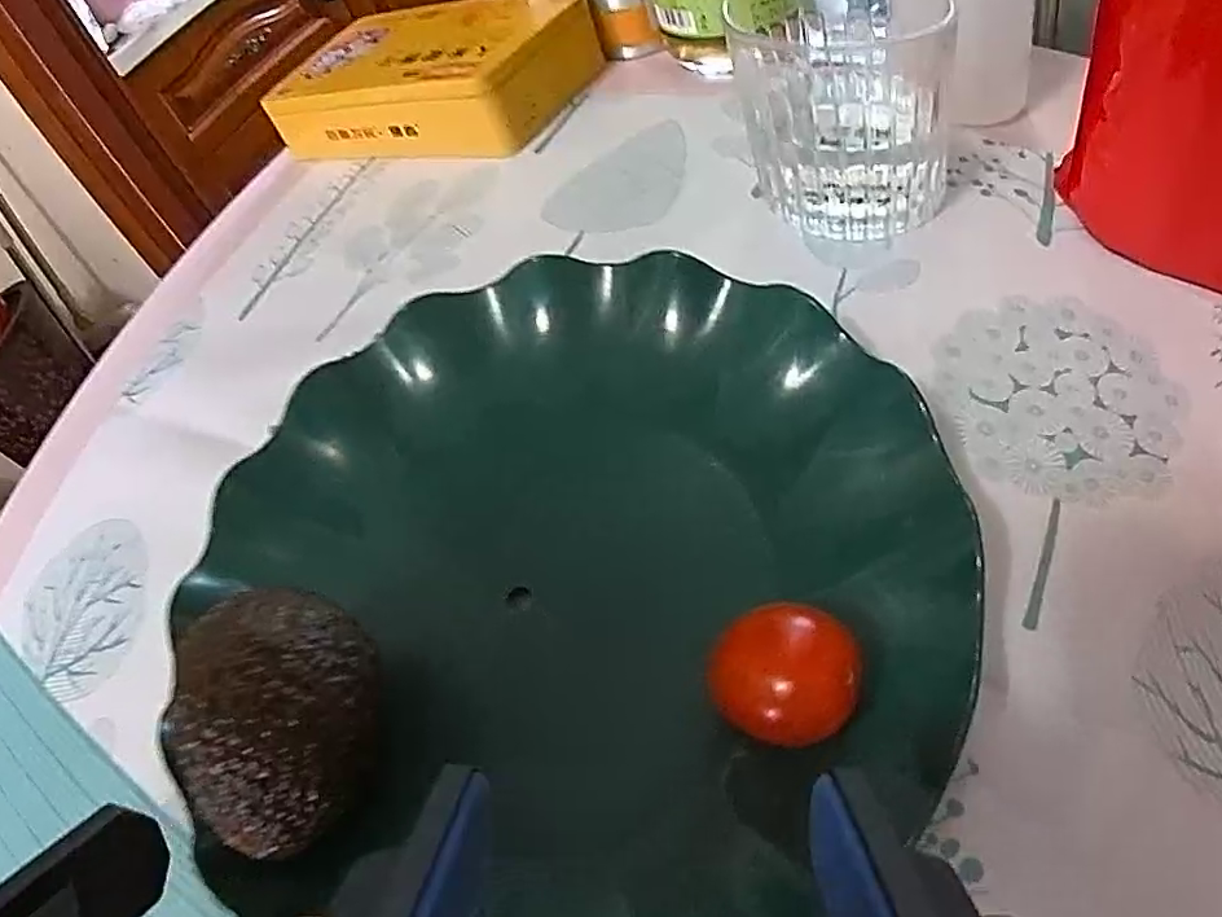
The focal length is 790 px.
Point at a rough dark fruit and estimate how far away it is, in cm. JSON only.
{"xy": [269, 729], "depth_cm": 16.8}
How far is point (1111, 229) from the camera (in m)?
0.238
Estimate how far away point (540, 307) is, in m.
0.256
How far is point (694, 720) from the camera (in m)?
0.200
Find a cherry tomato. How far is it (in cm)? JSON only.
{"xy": [787, 666], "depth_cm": 17.4}
